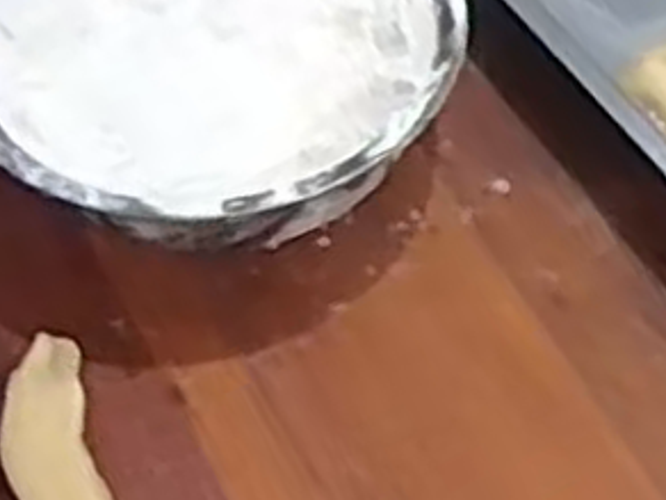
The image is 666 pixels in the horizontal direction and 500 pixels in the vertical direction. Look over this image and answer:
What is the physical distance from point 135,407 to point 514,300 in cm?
17.2

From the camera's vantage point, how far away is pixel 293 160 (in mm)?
664

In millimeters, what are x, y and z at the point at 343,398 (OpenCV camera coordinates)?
(5, 64, 648)

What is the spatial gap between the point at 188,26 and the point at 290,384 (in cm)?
18.6

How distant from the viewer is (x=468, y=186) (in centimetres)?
72.0

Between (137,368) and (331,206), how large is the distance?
110mm

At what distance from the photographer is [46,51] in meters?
0.705

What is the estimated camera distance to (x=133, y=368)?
26.54 inches

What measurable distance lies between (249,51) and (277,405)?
176mm

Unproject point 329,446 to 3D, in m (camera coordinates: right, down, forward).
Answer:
(0.000, 0.083, 0.634)

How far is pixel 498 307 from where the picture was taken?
674 millimetres

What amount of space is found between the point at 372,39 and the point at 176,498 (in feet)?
0.777

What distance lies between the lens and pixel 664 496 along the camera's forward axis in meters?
0.615

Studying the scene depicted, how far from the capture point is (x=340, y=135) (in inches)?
26.36

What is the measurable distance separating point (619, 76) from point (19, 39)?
11.00 inches

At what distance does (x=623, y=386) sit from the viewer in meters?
0.652

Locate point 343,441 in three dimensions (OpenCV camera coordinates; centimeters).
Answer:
(0.5, 8.1, 63.5)

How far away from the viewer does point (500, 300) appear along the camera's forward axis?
2.217 feet
